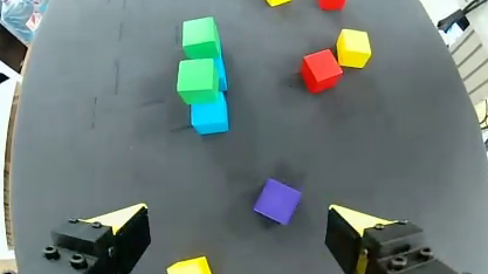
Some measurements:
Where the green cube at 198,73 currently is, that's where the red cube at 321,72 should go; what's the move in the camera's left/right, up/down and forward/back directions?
left by 11 cm, then down by 1 cm, then back by 2 cm
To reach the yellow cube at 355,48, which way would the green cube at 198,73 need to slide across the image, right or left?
right
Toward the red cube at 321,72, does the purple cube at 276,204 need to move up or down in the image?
up
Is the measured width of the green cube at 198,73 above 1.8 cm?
yes
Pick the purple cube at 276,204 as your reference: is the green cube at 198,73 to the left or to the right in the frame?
left
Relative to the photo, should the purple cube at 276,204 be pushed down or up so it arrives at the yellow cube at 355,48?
up
